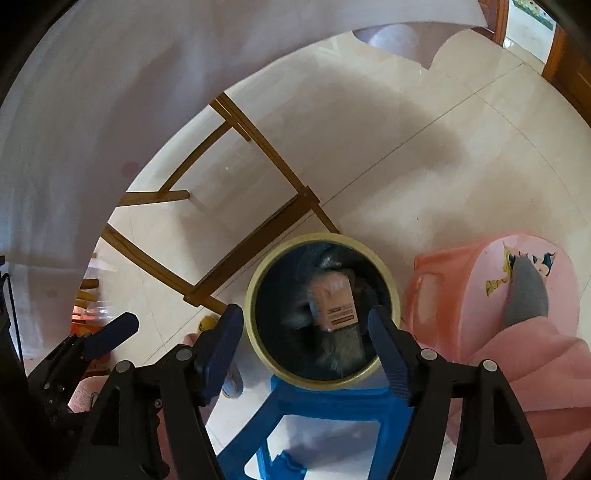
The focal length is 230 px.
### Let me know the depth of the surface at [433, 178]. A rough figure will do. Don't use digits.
Six hundred seventy-eight millimetres

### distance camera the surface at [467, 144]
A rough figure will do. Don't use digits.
Six hundred fifty-five millimetres

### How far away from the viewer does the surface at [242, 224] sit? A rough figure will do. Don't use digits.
Eight hundred seventy-four millimetres

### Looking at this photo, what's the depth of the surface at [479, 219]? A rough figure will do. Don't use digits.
Six hundred eight millimetres

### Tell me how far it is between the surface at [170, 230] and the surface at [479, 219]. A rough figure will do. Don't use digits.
One thousand three hundred forty-five millimetres

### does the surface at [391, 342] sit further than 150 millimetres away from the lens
No

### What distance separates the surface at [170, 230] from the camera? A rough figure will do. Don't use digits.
One thousand two millimetres

